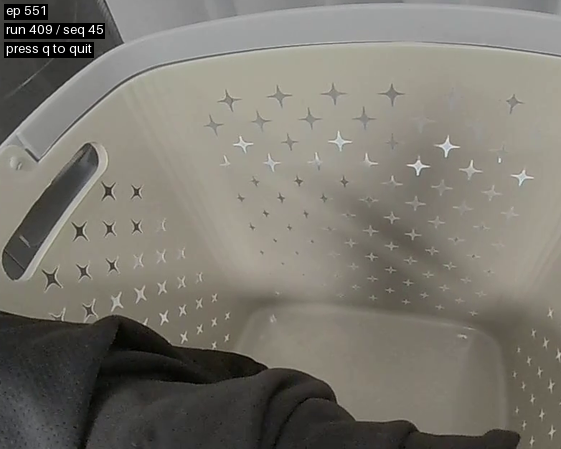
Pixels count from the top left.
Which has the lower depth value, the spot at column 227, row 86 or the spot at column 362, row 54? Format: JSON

{"estimate": "spot at column 362, row 54"}

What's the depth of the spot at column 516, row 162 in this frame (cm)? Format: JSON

{"estimate_cm": 24.4}

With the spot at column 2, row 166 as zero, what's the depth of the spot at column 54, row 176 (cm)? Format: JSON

{"estimate_cm": 3.4}

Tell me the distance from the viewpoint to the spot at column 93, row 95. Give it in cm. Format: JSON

{"estimate_cm": 25.3}

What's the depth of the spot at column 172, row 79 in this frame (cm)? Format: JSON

{"estimate_cm": 27.5}

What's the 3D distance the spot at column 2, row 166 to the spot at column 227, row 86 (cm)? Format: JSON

{"estimate_cm": 16.3}

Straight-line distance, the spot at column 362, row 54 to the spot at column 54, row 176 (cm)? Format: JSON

{"estimate_cm": 21.6}

